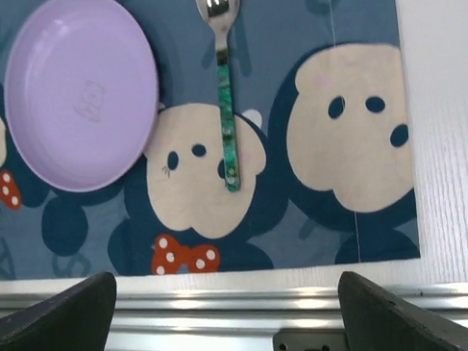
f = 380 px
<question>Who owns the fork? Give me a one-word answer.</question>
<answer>Unknown</answer>
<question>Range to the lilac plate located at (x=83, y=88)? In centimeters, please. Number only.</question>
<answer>40.9</answer>
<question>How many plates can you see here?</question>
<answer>Just one</answer>
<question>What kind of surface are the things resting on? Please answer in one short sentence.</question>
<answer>They are on a dark blue mat with cartoon mouse-like figures, laid on a whitish surface.</answer>
